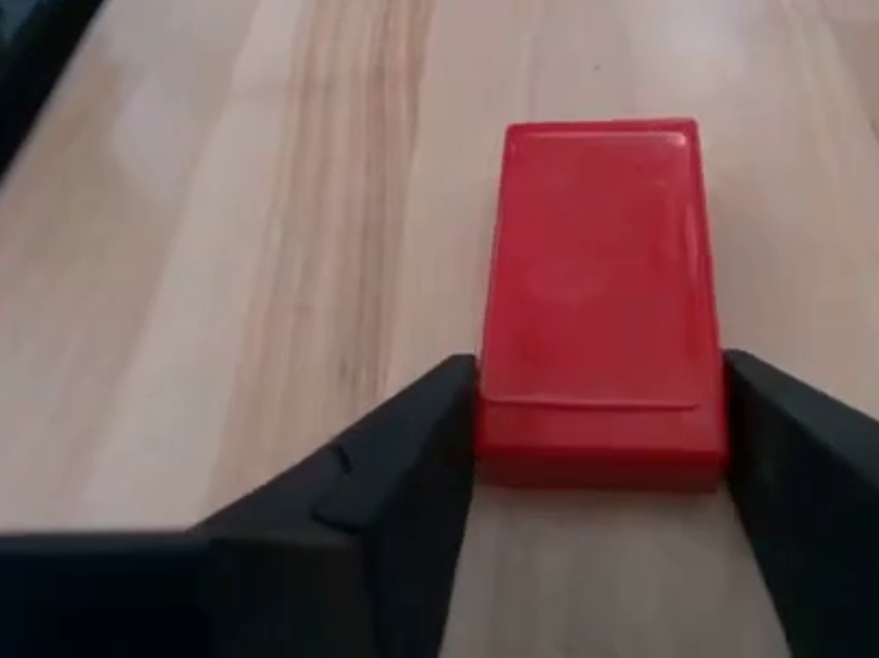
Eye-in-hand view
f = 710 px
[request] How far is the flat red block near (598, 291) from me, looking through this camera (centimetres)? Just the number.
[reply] 10.1
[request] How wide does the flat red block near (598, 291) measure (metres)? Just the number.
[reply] 0.032
